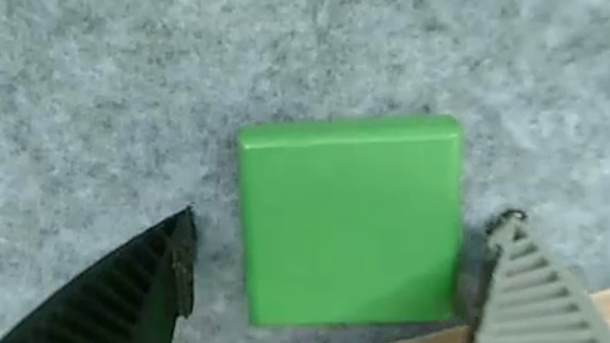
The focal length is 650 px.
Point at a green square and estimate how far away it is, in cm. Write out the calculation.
Pixel: (349, 200)
Edges: (243, 226), (460, 216)
Apparent size = sqrt((460 - 243)^2 + (226 - 216)^2) = 217 px
True size ≈ 3.5 cm
Depth = focal length * true size / apparent size = 650 * 3.5 / 217 = 10.5 cm
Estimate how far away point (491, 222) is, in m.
0.115
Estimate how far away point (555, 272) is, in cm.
10.0
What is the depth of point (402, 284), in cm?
10.9
